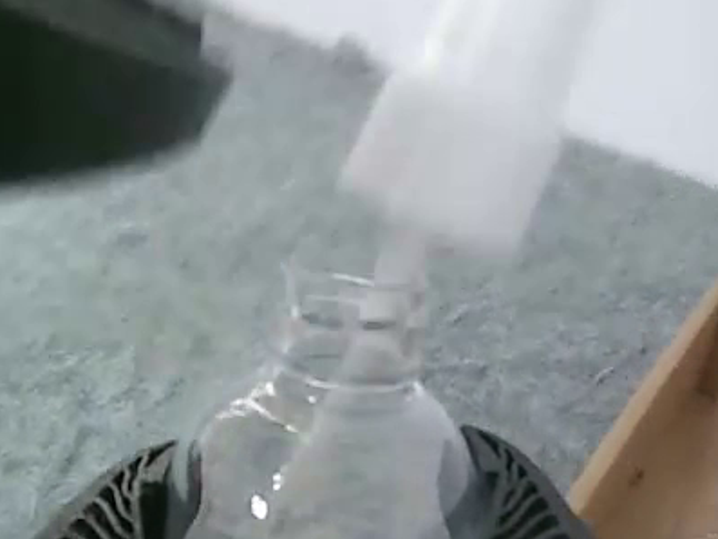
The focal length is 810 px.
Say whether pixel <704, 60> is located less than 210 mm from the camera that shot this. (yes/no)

no

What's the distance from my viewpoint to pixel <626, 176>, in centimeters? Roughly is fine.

Somewhere near 44 cm.

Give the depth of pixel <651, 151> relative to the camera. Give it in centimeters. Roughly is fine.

It's roughly 45 cm from the lens.

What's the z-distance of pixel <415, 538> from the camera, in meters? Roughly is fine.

Around 0.11 m.

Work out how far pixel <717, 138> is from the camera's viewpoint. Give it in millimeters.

Roughly 434 mm from the viewpoint.

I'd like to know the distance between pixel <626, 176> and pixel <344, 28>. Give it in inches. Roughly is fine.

Looks like 10 in.

